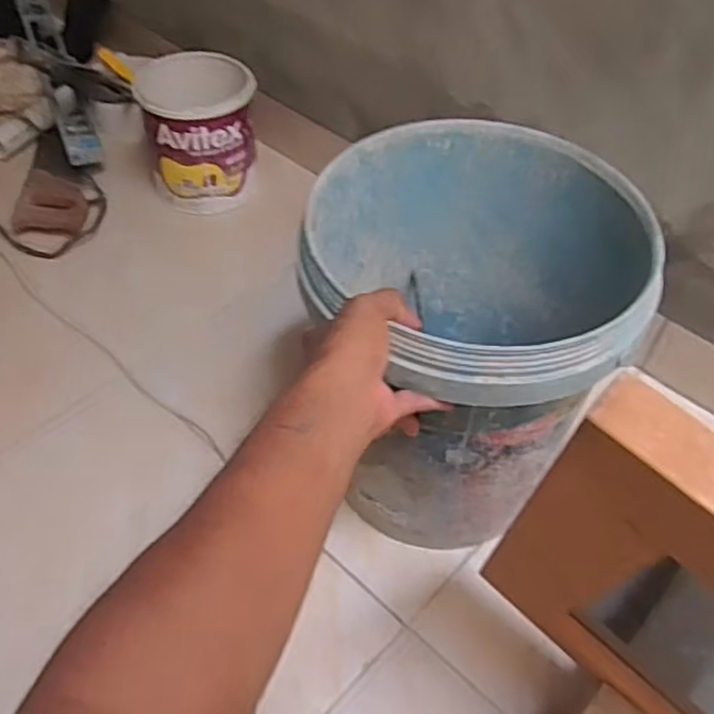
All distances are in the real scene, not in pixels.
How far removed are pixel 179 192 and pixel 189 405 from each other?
1.402 ft

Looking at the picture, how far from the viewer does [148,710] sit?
0.300 metres

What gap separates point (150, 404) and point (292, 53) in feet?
2.087

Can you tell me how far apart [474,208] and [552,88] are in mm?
225

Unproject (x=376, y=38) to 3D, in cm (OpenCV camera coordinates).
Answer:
(2.7, -45.4, 103.5)

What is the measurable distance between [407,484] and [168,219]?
0.673 metres

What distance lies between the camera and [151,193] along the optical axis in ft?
3.970

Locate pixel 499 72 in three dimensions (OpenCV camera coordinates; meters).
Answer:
(0.182, -0.363, 0.929)

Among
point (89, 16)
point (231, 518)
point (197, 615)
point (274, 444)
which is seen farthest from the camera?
point (89, 16)

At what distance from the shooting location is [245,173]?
46.75 inches

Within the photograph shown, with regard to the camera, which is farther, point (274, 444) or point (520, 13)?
point (520, 13)

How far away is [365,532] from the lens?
0.846m

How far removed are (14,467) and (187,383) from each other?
22.4cm

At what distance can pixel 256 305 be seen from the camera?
1032 millimetres

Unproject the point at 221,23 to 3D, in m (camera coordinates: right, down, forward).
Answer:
(-0.233, -0.575, 1.252)

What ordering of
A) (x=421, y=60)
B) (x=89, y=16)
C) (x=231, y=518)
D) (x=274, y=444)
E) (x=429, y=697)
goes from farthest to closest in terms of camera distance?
(x=89, y=16) → (x=421, y=60) → (x=429, y=697) → (x=274, y=444) → (x=231, y=518)

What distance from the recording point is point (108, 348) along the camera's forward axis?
984 mm

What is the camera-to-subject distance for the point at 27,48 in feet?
3.580

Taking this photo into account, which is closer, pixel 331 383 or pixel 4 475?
pixel 331 383

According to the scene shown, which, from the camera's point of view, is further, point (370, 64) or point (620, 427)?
point (370, 64)

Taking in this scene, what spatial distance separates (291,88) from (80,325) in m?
0.543

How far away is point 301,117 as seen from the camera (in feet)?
4.114

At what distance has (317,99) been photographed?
1204mm
